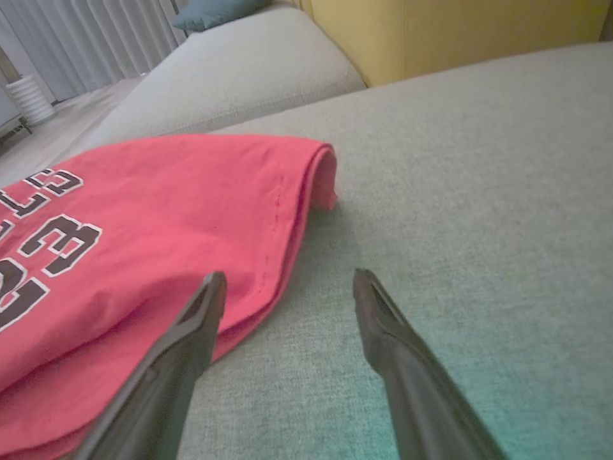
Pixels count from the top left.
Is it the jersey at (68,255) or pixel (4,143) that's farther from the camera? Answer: pixel (4,143)
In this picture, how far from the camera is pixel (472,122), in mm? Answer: 231
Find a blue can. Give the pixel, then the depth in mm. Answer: Not in view
